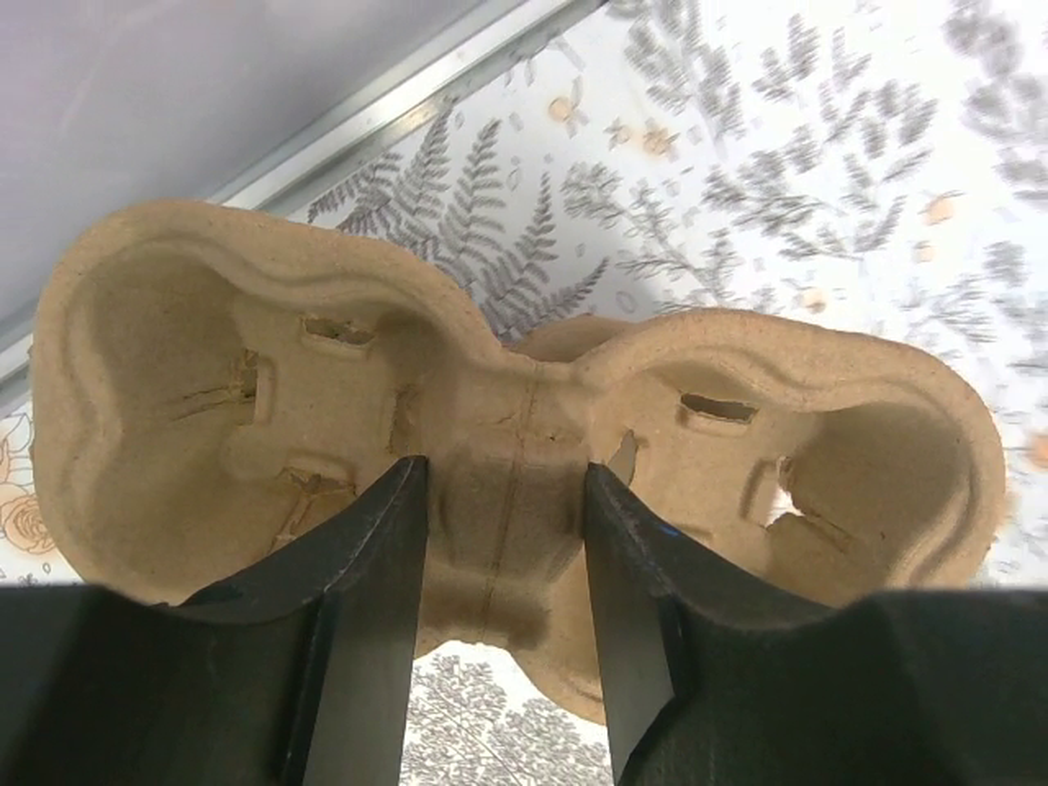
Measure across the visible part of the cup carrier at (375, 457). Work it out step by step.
Real size ~ 20.7 cm
Endpoints: (32, 388), (971, 577)
Apparent size = sqrt((971 - 32)**2 + (577 - 388)**2) = 958 px
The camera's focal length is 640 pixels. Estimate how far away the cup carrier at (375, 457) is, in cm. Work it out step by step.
Distance = focal length * real size / apparent size = 640 * 20.7 / 958 = 13.8 cm
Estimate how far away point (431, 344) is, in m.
0.143
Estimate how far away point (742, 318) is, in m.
0.126
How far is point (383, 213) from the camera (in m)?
0.264
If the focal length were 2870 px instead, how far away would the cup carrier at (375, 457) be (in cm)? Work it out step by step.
Distance = focal length * real size / apparent size = 2870 * 20.7 / 958 = 62.0 cm
